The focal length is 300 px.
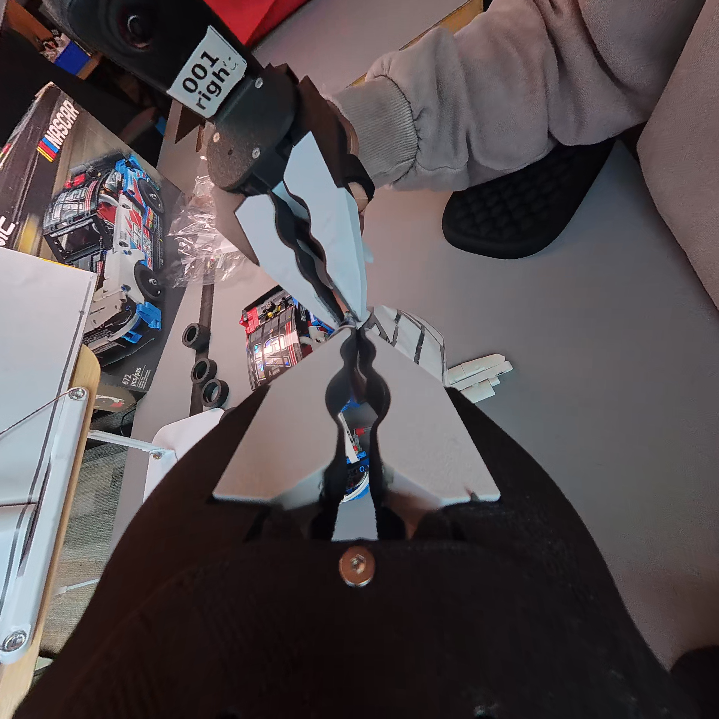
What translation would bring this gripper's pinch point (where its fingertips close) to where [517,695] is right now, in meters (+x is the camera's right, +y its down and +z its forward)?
(0.020, 0.057, -0.115)

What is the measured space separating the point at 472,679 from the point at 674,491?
0.878 ft

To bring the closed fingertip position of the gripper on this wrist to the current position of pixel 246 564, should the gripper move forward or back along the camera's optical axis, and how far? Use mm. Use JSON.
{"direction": "back", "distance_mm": 102}

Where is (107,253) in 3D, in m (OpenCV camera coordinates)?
(-0.395, -0.167, 0.474)

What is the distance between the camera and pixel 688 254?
23.9cm

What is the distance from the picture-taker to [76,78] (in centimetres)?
97.5

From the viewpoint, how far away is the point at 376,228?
412 mm

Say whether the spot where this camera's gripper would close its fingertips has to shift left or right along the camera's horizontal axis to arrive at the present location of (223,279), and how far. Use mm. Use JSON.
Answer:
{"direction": "left", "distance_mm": 236}

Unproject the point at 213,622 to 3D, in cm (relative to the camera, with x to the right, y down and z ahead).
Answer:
(-2.1, 3.8, 4.4)

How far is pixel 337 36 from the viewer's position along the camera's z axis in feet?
1.865

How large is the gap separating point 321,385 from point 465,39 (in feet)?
1.020

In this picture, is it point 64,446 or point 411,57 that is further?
point 64,446

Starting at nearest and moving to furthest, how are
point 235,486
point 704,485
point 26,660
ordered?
point 235,486, point 704,485, point 26,660

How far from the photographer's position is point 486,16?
236 millimetres

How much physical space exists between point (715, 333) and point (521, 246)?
0.158 meters

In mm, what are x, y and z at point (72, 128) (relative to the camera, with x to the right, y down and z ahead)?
(-413, -332, 434)

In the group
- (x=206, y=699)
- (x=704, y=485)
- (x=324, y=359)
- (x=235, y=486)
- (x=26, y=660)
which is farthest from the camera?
(x=26, y=660)

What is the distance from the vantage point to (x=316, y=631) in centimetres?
4.3

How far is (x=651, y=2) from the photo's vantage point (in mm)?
204

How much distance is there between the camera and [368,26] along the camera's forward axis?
0.528 metres

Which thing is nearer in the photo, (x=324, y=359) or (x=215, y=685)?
(x=215, y=685)

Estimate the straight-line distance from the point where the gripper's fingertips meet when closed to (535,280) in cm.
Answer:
23.2

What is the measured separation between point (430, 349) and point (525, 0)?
290 mm

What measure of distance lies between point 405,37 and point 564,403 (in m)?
0.582

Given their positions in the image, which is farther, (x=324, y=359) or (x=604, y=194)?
(x=604, y=194)

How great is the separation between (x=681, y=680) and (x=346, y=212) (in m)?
0.325

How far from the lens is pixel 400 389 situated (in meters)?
0.095
